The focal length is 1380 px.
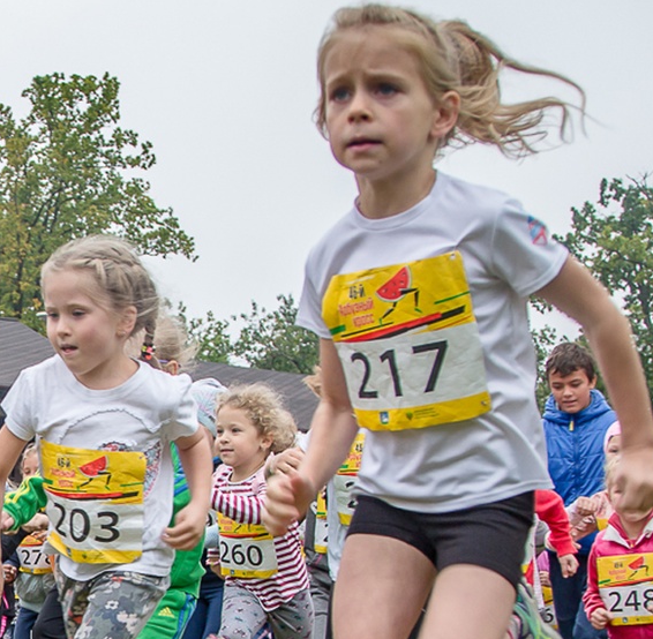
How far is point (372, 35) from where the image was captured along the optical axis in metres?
3.32

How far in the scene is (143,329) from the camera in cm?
490

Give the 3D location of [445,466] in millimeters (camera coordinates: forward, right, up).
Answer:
(3146, 271, -335)

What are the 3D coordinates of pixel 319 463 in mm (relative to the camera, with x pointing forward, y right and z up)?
(3366, -18, -352)

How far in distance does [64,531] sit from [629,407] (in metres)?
2.08

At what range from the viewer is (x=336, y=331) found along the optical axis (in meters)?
3.34

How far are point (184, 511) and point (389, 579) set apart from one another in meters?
1.49

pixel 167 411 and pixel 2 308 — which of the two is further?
pixel 2 308

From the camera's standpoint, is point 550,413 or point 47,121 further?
point 47,121

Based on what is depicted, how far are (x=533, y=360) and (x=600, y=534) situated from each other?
4.14 meters

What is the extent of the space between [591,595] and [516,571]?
13.8 ft

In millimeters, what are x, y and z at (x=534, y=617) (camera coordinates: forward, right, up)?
(3272, 494, -708)

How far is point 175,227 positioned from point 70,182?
4.15 metres

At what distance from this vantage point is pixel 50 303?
14.8 feet

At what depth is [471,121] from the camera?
349cm

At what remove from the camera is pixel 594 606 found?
6957mm

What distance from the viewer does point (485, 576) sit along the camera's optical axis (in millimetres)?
2978

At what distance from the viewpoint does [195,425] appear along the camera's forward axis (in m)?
4.65

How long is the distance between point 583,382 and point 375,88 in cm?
498

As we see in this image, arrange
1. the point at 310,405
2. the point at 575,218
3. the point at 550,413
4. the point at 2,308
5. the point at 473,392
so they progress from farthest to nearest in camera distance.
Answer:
the point at 575,218
the point at 310,405
the point at 2,308
the point at 550,413
the point at 473,392

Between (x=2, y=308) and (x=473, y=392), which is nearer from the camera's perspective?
(x=473, y=392)

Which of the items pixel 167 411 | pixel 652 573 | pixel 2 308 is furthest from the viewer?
pixel 2 308

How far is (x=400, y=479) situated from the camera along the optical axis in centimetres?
318
